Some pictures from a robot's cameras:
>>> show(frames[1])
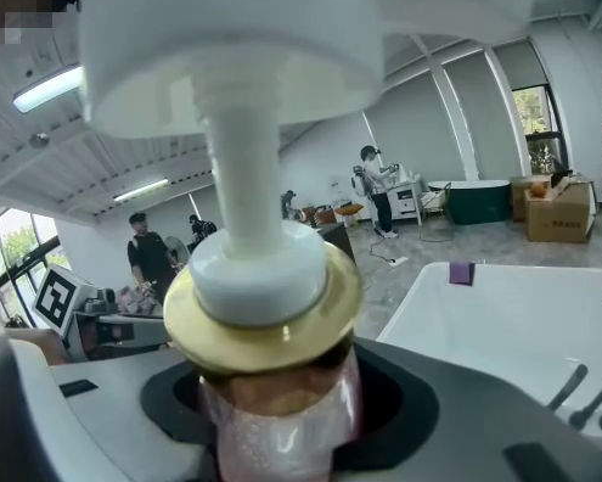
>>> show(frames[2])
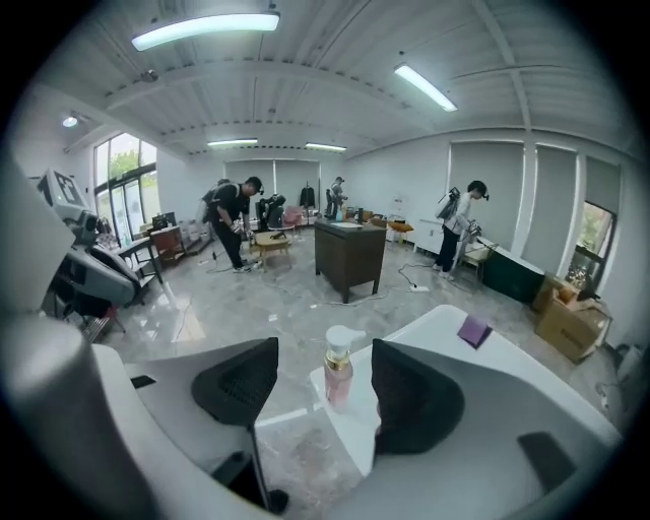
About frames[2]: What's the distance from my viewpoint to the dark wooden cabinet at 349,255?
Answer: approximately 1.42 m
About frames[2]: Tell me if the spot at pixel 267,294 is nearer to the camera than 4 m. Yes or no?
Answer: yes
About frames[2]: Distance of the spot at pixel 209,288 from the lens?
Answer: approximately 1.82 m
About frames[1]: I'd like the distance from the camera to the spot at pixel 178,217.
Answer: approximately 4.70 m
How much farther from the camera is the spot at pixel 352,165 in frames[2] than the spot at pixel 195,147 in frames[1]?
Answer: 2.08 m
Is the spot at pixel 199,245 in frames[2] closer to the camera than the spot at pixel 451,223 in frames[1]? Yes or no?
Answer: no
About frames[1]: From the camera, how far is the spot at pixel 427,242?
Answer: approximately 2.43 m
